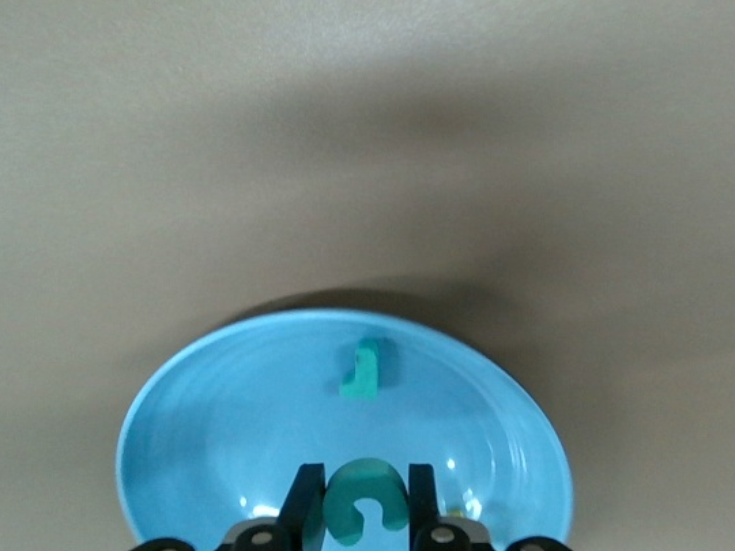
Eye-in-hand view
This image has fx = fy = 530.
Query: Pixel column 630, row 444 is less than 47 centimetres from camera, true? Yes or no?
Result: Yes
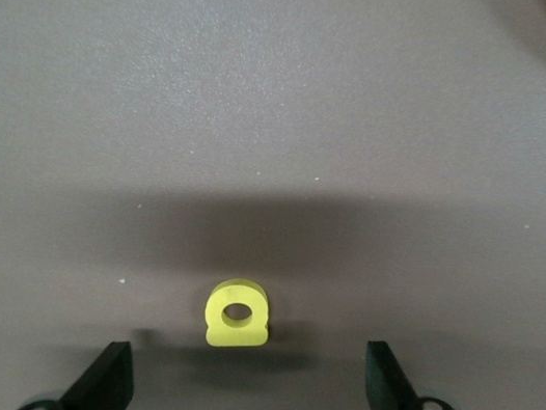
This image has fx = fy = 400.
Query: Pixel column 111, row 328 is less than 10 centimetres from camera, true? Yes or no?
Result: No
